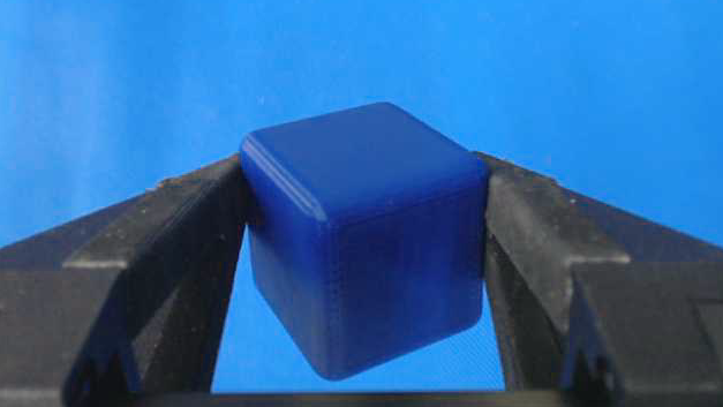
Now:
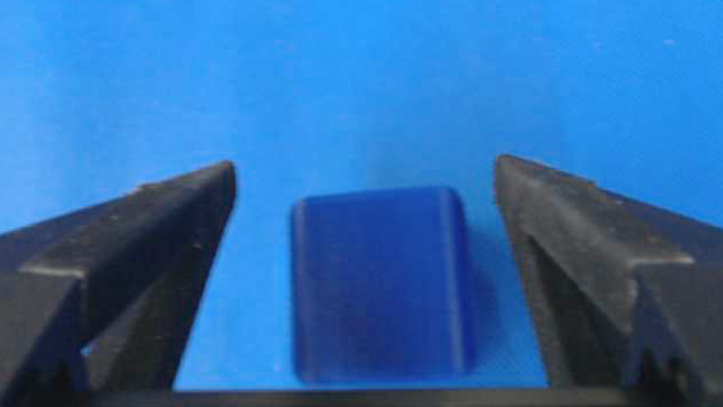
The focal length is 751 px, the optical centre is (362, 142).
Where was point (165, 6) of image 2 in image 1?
out of view
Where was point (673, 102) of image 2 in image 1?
[579, 71]
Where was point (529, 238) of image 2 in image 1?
on the gripper
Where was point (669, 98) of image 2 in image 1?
[576, 68]
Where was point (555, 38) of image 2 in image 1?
[500, 19]
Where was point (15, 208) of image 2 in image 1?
[87, 112]
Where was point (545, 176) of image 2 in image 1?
on the gripper
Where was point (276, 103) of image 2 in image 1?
[292, 49]
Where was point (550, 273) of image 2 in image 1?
on the gripper
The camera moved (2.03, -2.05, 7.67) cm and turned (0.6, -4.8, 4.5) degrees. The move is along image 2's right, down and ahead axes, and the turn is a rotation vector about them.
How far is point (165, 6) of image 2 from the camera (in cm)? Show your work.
In image 1: out of view, so can't triangulate
Depth: about 23.8 cm
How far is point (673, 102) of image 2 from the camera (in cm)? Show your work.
In image 1: (579, 71)
Lens distortion: small
With the camera's turn undone = (579, 71) rotated by (-0.6, 4.8, -4.5) degrees = (642, 57)
Parallax in y = 57 - 102 = -45 px
Pixels from centre = 57 - 142 = -85 px
Depth = (focal length * move down - pixels from centre * move ahead) / parallax = (751 * (-2.05) - (-85) * 7.67) / (-45) = (-1539.55 - (-651.95)) / (-45) = -887.6 / (-45) = 19.7 cm
